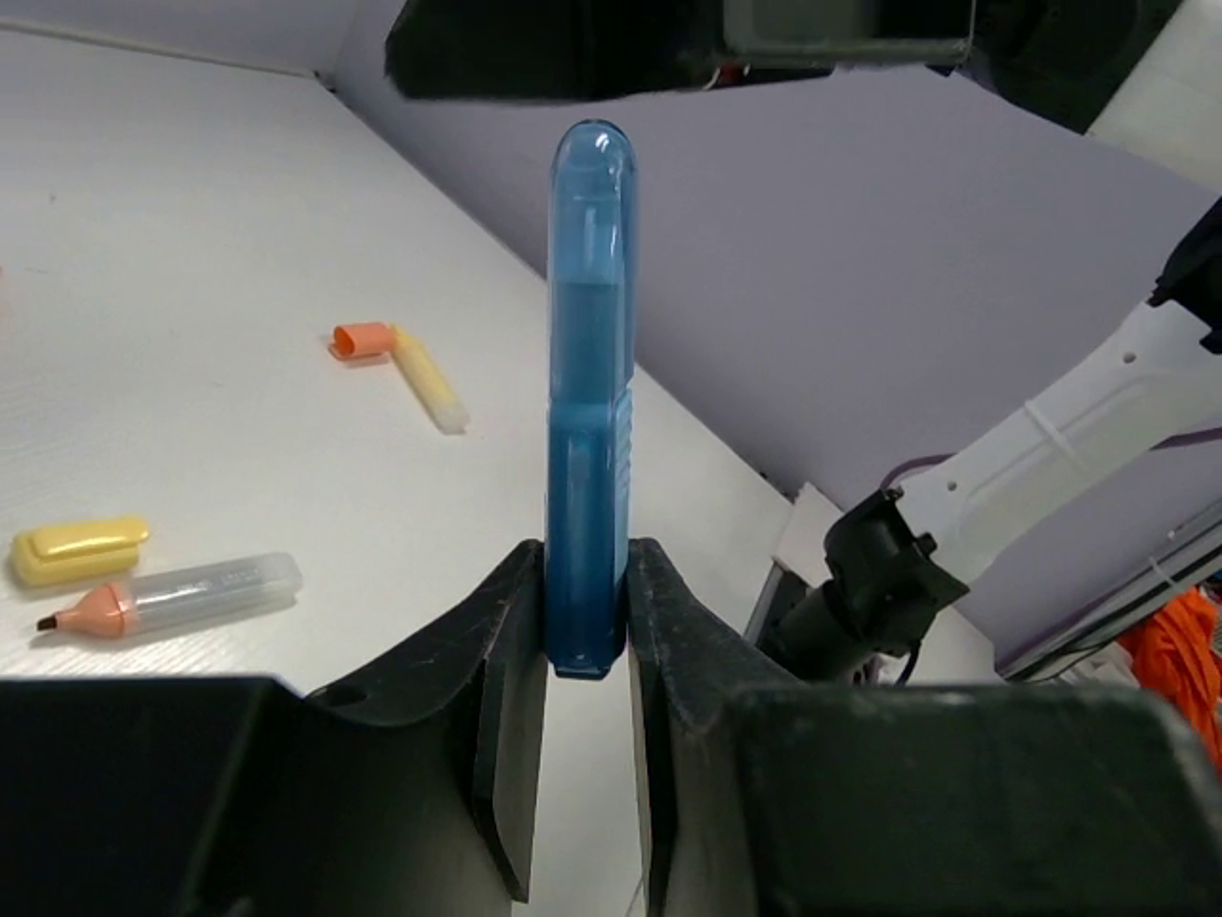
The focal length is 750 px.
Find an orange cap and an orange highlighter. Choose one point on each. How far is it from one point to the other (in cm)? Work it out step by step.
Orange cap: at (371, 339), depth ≈ 51.1 cm
Orange highlighter: at (252, 583), depth ≈ 33.5 cm
Offset across the image ≈ 14.1 cm
Depth offset = 51.1 - 33.5 = 17.6 cm
Straight-line distance = sqrt(offset across the image^2 + depth offset^2) = sqrt(14.1^2 + 17.6^2) = 22.6 cm
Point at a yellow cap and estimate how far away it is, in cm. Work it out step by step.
Pixel: (69, 553)
Edges: (76, 525), (85, 577)
Apparent span = sqrt((85 - 76)^2 + (577 - 525)^2) = 53 px
True span ≈ 2.2 cm
Distance from the camera = focal length * true span / apparent span = 750 * 2.2 / 53 = 31.1 cm
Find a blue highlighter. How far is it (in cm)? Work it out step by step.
Pixel: (592, 228)
Edges: (587, 677), (594, 121)
Apparent span = sqrt((594 - 587)^2 + (677 - 121)^2) = 556 px
True span ≈ 8.3 cm
Distance from the camera = focal length * true span / apparent span = 750 * 8.3 / 556 = 11.2 cm
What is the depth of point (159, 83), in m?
0.614
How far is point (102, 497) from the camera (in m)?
0.333
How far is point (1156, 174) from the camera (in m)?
0.629
